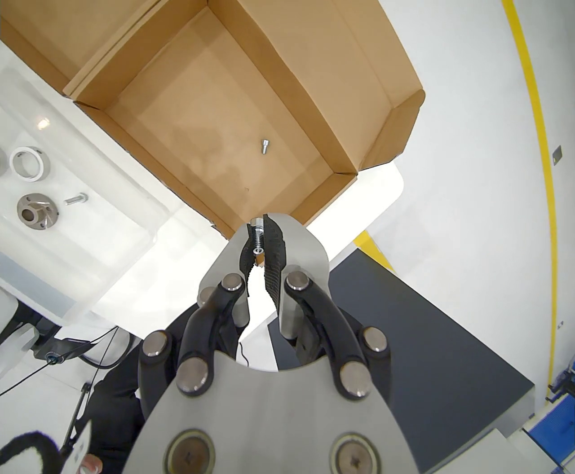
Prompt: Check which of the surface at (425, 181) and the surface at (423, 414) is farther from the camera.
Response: surface at (425, 181)

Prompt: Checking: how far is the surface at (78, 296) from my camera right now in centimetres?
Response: 36.5

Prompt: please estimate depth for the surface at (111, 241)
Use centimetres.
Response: 34.8

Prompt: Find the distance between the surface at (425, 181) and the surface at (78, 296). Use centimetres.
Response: 160.5

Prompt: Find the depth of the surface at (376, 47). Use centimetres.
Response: 36.4

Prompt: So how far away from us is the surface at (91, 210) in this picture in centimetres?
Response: 32.6

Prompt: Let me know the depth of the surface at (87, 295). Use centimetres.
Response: 36.8

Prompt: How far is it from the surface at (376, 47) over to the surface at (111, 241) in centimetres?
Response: 56.8

